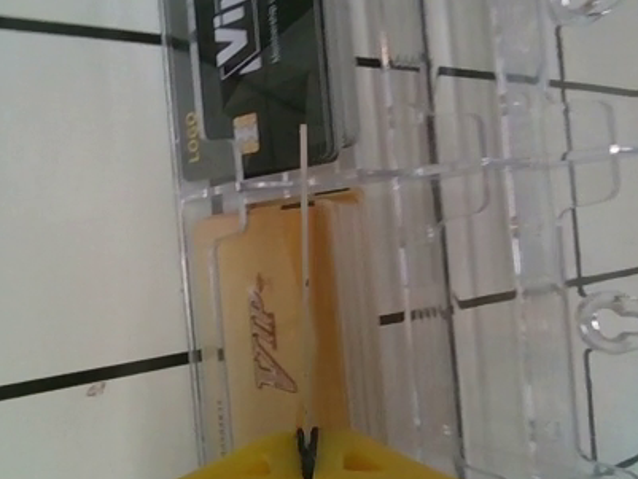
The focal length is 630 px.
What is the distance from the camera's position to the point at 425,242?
0.844ft

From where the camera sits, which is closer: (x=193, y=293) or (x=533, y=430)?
(x=193, y=293)

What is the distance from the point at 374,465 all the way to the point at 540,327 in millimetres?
239

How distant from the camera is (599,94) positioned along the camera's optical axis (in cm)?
34.0

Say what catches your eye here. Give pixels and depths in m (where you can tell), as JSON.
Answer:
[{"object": "thin card", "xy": [304, 250]}, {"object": "dark card", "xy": [266, 27], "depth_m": 0.169}, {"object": "gold card", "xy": [266, 346]}]

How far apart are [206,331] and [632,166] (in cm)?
27.5

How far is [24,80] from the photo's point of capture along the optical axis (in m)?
0.17

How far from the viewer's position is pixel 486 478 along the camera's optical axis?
0.27 metres

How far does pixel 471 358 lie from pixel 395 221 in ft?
0.23

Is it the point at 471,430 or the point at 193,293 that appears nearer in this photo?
the point at 193,293

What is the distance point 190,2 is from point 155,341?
0.10 meters

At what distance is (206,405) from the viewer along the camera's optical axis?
7.66 inches

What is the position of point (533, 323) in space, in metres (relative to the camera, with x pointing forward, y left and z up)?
(0.297, -0.100, -0.039)

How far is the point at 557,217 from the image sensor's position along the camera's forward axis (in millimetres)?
312

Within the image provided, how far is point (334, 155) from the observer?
16.1 cm

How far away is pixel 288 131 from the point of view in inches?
6.53

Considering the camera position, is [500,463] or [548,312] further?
[548,312]

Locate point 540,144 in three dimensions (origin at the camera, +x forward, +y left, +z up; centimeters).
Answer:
(30.6, -10.6, 4.6)
